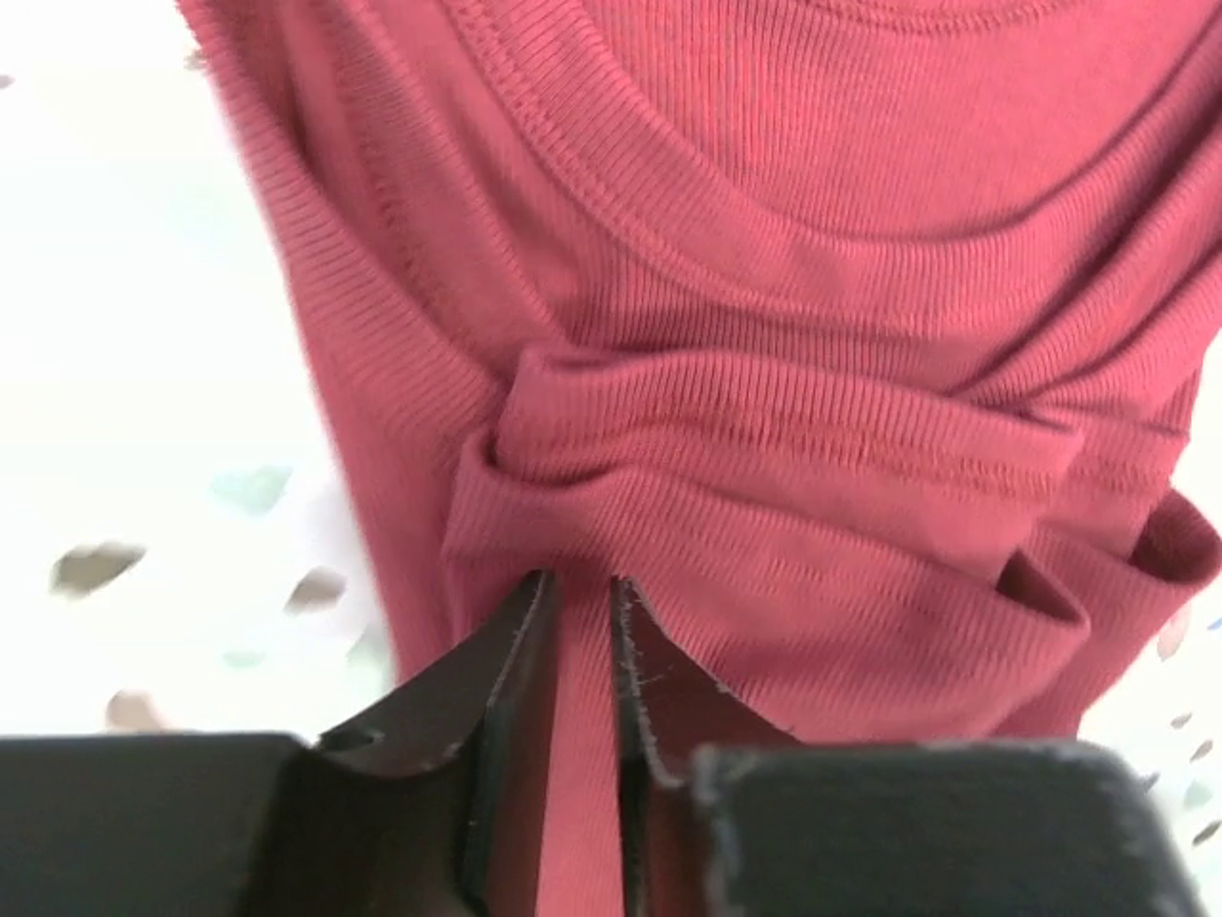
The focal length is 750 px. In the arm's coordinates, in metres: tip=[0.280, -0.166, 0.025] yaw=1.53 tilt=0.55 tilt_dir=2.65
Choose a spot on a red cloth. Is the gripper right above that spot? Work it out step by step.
Red cloth: at (804, 316)
Where the gripper would land: (580, 583)
Offset right in the picture: about 0.051 m
Offset up in the picture: about 0.050 m
Picture right, in the arm's axes = (cos(yaw), sin(yaw)) = (cos(1.53), sin(1.53)) = (0.041, 0.999)
Picture up, in the arm's axes = (-sin(yaw), cos(yaw)) = (-0.999, 0.041)
Move = offset right * picture right + offset up * picture up = 0.051 * (0.041, 0.999) + 0.050 * (-0.999, 0.041) = (-0.048, 0.053) m
New position = tip + move = (0.280, -0.166) + (-0.048, 0.053) = (0.232, -0.113) m
Length of the move = sqrt((-0.048)^2 + 0.053^2) = 0.072 m
Lined up (within 0.02 m)? 0.072 >= 0.02, so no
